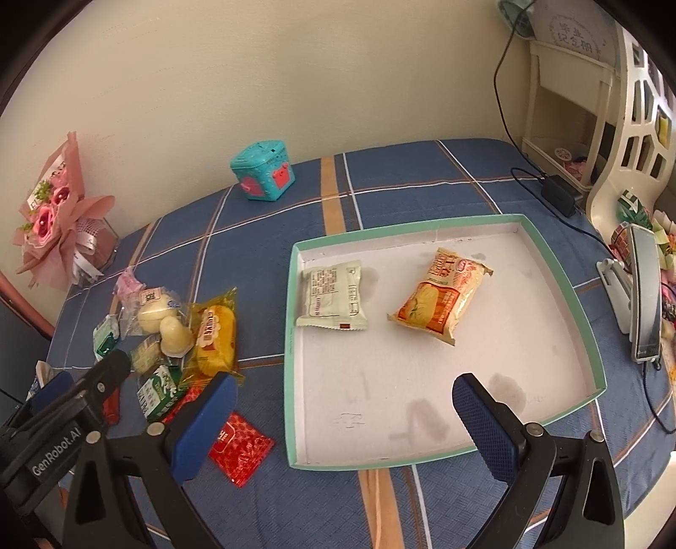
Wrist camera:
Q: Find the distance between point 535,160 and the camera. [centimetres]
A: 41.3
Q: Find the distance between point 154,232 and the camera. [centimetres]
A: 44.3
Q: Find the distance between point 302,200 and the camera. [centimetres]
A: 37.0
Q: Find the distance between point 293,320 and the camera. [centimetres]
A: 23.8
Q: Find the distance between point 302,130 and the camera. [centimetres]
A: 43.0
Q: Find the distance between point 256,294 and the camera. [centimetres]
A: 29.2
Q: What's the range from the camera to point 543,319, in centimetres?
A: 20.9
